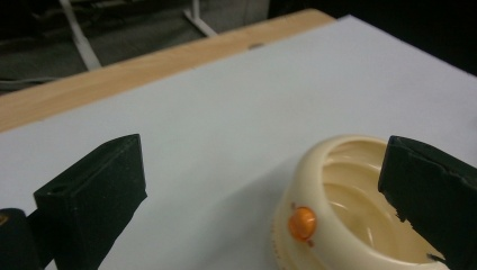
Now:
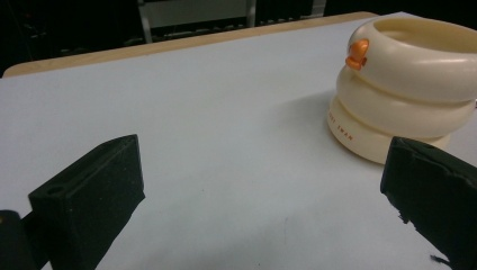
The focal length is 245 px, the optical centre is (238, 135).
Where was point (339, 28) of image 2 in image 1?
[286, 48]
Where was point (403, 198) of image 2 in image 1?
on the gripper
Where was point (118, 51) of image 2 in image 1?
[2, 101]
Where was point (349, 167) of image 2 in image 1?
out of view
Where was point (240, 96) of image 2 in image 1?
[167, 194]
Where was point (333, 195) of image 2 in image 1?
out of view
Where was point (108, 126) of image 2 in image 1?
out of view
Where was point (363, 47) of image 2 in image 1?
[309, 226]
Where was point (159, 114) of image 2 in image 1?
hidden
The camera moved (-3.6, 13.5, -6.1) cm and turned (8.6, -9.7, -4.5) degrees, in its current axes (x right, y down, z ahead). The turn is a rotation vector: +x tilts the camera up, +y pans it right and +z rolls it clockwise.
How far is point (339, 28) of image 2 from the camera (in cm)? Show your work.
In image 1: (286, 48)
Lens distortion: small
Corrected for the turn = (286, 48) rotated by (-8.6, 9.7, 4.5) degrees = (334, 90)
Disparity in y = 90 - 28 = 62 px
Pixels from centre = 90 - 135 = -45 px
Depth = (focal length × move down - pixels from centre × move ahead) / disparity = (245 × 13.5 - (-45) × (-6.1)) / 62 = (3307.5 - 274.5) / 62 = 3033 / 62 = 48.9 cm
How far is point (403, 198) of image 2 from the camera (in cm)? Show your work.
In image 1: it moves with the camera, so can't triangulate
Depth by eye ≈ 7.7 cm
